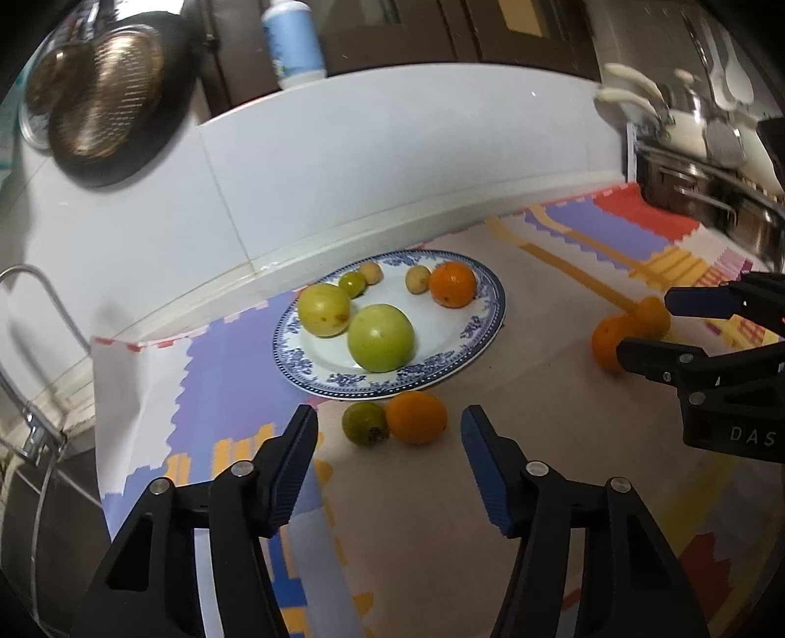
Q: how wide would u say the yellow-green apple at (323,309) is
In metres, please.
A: I'd put it at 0.048 m.
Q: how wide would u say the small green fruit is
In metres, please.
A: I'd put it at 0.028 m.
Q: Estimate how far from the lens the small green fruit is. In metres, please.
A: Roughly 0.170 m from the viewpoint.
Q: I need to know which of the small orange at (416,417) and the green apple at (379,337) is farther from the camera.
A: It would be the green apple.
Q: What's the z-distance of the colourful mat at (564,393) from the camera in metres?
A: Around 0.173 m.
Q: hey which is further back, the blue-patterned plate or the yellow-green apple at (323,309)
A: The yellow-green apple, by depth.
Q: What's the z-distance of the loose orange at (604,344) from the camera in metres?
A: I'd say 0.163 m.
